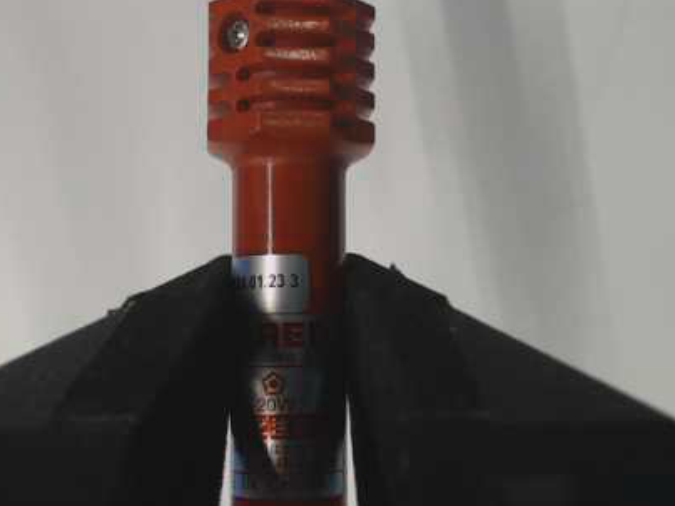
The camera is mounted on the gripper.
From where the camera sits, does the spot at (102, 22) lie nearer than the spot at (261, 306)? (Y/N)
N
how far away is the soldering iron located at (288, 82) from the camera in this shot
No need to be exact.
0.15 m
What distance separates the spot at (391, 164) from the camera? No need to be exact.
0.23 m
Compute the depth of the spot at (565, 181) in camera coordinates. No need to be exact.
0.23 m
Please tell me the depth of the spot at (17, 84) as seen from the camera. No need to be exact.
0.22 m
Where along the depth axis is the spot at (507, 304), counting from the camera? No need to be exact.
0.24 m
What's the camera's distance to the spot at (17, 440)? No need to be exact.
0.08 m
